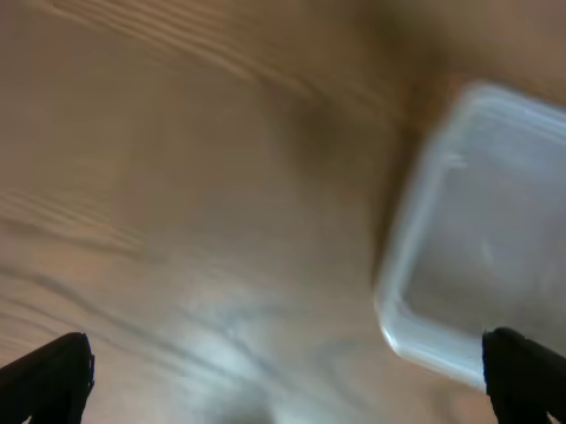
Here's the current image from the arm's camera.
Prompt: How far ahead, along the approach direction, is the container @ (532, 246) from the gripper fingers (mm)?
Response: 230

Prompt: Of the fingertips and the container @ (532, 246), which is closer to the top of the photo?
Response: the container @ (532, 246)

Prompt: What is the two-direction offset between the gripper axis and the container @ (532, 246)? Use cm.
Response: 21.3 right, then 10.9 down

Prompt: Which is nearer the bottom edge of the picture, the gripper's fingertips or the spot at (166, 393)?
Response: the spot at (166, 393)

